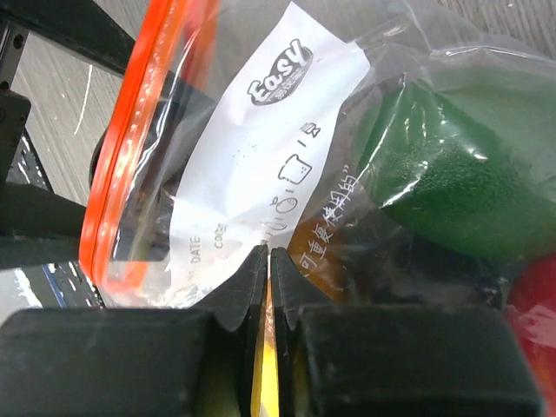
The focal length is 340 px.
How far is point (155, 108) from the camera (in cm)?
12.1
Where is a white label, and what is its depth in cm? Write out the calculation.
Position in the image: (254, 171)
Edge pixels: (200, 139), (312, 193)
Size in the image = √((312 - 200)² + (193 - 139)²) = 124 px
Real size ≈ 4.7 cm
Depth = focal length × real size / size in the image = 340 × 4.7 / 124 = 12.9 cm
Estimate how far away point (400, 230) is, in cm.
12.6
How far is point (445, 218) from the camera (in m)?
0.114
